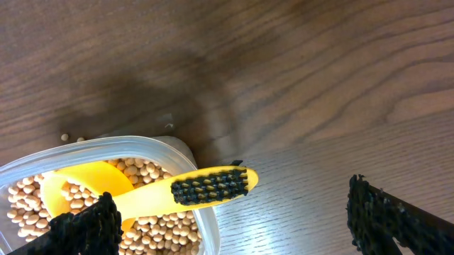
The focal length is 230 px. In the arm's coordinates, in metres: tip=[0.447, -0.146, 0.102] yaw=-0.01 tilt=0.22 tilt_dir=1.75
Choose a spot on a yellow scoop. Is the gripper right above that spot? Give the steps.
Yellow scoop: pixel (145, 201)
Spot straight below the gripper: (226, 191)
Offset right in the image: about -0.046 m
Offset up in the image: about -0.013 m
Image right, in the arm's axes = (cos(yaw), sin(yaw)) = (cos(-0.01), sin(-0.01)) = (1.000, -0.010)
Image up, in the arm's axes = (-sin(yaw), cos(yaw)) = (0.010, 1.000)
Move = offset right * image right + offset up * image up = -0.046 * (1.000, -0.010) + (-0.013) * (0.010, 1.000) = (-0.046, -0.013) m
New position = tip + move = (0.447, -0.146) + (-0.046, -0.013) = (0.401, -0.159) m
Length of the move = sqrt((-0.046)^2 + (-0.013)^2) = 0.048 m
Lined up (within 0.02 m)? 0.048 >= 0.02, so no
